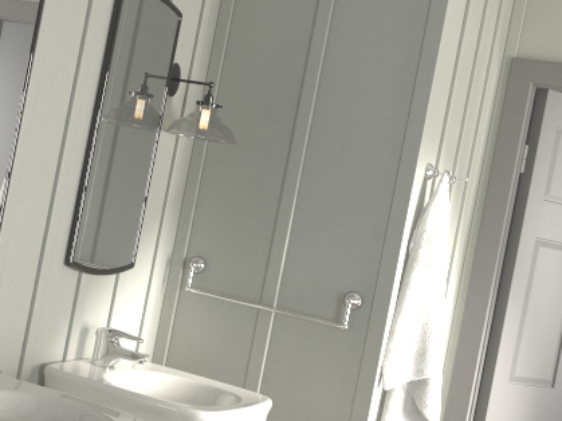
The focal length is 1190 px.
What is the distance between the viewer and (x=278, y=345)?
3945 millimetres

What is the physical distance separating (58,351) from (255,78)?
3.87ft

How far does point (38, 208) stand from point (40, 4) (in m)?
0.57

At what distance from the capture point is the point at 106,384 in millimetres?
3258

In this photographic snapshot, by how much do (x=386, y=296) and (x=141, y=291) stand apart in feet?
2.56

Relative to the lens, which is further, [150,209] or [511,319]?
[511,319]

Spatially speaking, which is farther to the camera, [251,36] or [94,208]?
[251,36]

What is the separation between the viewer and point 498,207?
4743 millimetres

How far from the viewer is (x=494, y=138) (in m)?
4.78

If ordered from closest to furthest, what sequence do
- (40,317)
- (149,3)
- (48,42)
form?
(48,42) → (40,317) → (149,3)

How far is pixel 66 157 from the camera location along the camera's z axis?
10.7 feet

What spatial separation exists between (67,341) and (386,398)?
1088 millimetres

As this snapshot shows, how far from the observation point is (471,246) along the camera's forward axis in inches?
188

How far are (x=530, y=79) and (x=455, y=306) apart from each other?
912 mm

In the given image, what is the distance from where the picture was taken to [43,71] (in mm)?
3098

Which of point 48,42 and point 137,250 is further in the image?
point 137,250

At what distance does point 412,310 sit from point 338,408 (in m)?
0.39

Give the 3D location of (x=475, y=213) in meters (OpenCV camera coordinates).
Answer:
(0.73, 0.01, 4.78)

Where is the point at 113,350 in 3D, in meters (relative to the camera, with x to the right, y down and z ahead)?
(-0.50, 0.42, 3.54)

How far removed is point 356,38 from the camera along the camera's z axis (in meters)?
3.92

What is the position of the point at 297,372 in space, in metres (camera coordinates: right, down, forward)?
(0.04, 0.52, 3.92)

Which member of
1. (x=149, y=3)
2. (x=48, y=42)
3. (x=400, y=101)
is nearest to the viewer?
(x=48, y=42)

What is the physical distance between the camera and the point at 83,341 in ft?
11.8
